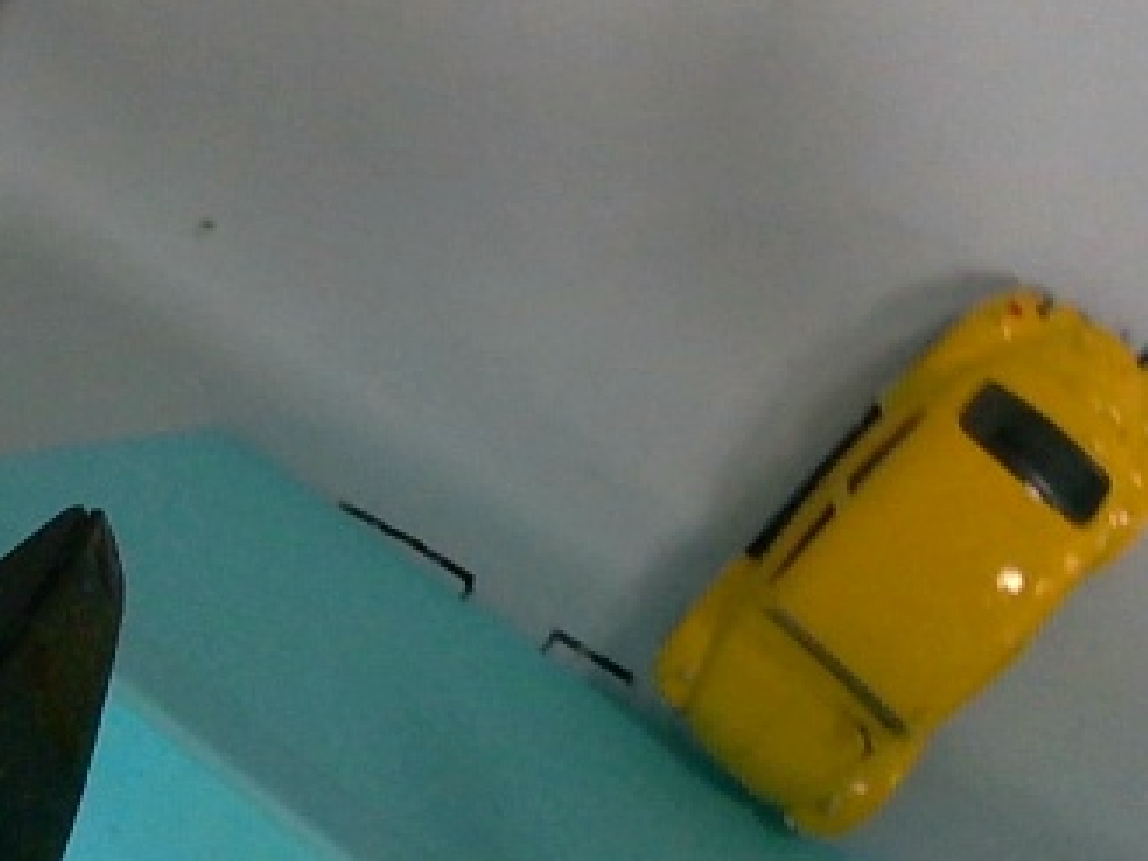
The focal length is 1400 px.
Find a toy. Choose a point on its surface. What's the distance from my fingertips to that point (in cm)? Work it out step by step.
Where the fingertips would meet: pixel (657, 518), depth: about 10.2 cm
Toy: pixel (929, 558), depth: about 22.5 cm
Forward = object depth - fingertip depth = 22.5 - 10.2 = 12.3 cm
Right of the fingertips: about 5.5 cm
Down from the fingertips: about 3.3 cm
Distance = sqrt(forward^2 + right^2 + down^2) = sqrt(12.3^2 + 5.5^2 + 3.3^2) = 13.9 cm
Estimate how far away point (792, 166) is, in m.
0.27
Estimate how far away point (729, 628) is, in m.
0.25
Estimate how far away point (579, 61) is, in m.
0.29
